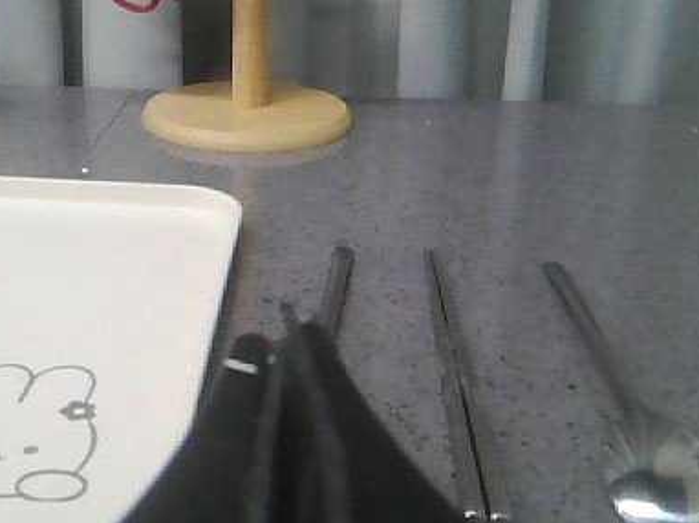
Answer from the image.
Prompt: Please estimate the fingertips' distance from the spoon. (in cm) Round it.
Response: 21 cm

